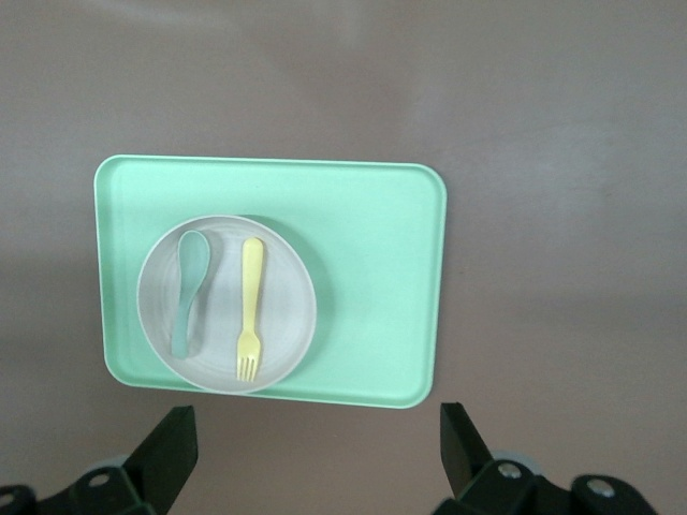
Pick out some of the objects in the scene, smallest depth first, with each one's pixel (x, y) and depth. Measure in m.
1. teal spoon: [193, 247], 0.442 m
2. mint green tray: [368, 237], 0.442 m
3. white plate: [287, 318], 0.460 m
4. yellow fork: [248, 342], 0.464 m

